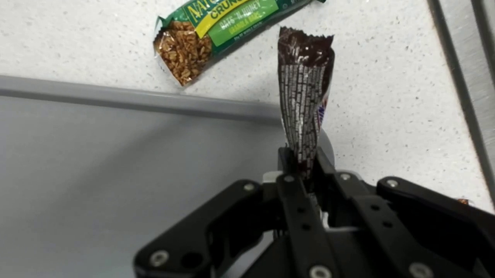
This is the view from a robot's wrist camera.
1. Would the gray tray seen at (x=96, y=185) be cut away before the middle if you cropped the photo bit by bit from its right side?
no
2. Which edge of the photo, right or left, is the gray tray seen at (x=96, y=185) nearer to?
left
